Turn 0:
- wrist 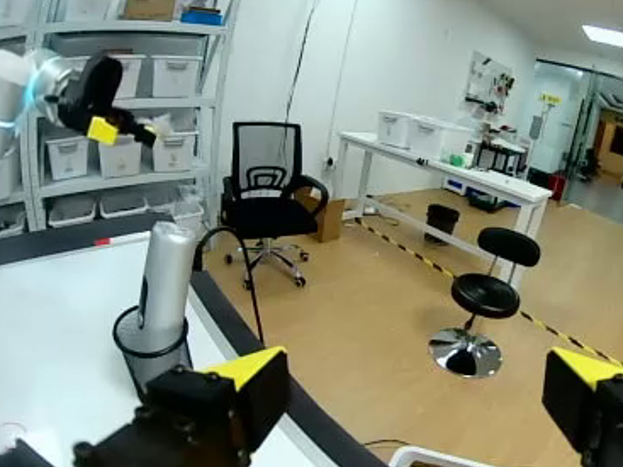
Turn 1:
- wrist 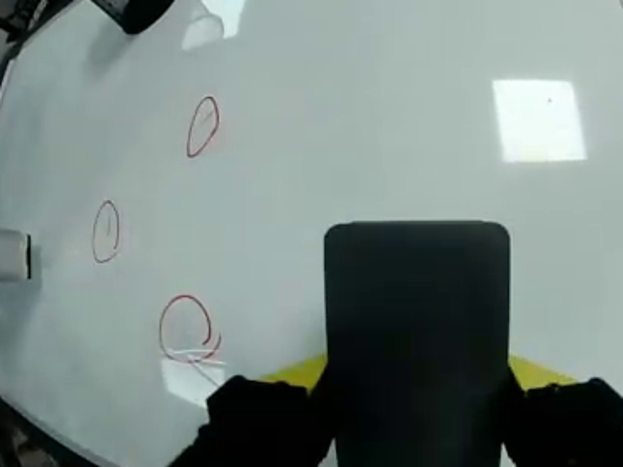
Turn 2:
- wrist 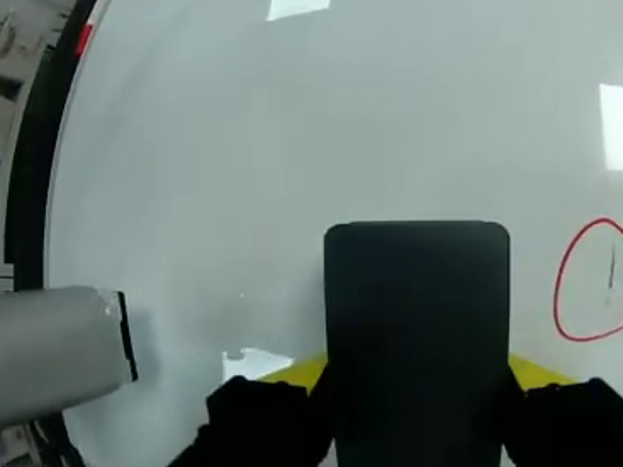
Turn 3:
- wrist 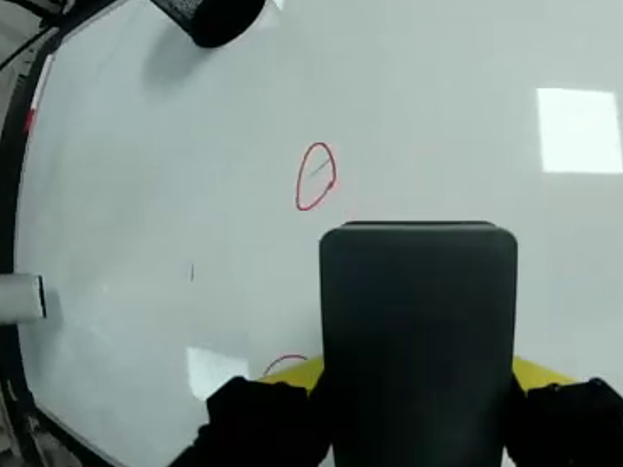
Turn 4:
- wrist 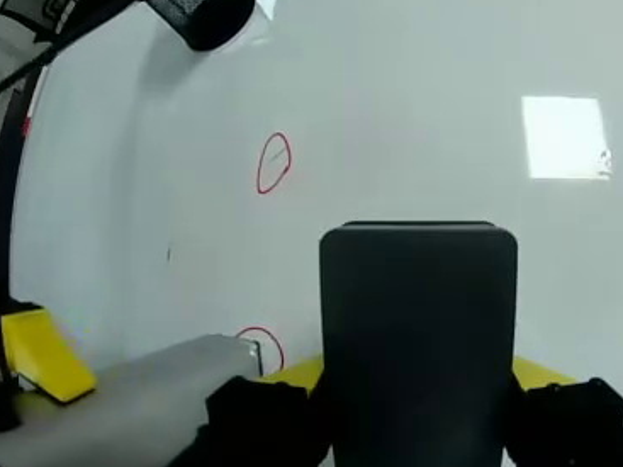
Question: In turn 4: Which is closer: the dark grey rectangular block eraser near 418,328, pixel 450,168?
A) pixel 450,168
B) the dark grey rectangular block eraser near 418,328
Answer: B)

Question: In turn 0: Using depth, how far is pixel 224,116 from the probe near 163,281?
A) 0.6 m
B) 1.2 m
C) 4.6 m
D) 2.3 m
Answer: D)

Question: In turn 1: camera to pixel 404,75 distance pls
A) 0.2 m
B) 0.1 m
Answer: A)

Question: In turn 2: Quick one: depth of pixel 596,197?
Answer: 0.1 m.

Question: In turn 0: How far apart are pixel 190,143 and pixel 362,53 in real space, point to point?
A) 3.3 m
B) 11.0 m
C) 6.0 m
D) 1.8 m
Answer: D)

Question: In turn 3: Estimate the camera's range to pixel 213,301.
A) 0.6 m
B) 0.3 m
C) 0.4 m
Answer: B)

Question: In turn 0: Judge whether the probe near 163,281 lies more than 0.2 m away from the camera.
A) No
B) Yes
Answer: B)

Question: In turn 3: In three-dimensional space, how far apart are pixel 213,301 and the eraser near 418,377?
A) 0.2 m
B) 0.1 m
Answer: A)

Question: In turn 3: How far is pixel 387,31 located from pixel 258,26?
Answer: 0.1 m.

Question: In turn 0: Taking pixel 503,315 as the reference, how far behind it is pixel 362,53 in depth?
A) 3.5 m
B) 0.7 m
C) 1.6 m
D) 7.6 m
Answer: C)

